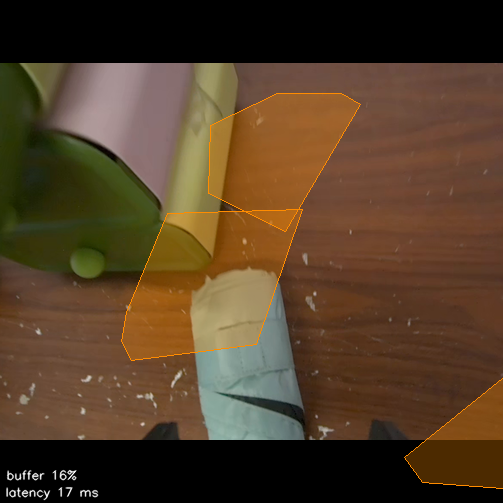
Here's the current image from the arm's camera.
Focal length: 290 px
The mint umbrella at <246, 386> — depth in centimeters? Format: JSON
{"answer_cm": 17.7}
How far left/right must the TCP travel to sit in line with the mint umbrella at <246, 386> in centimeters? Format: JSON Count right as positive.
{"right_cm": -0.8}
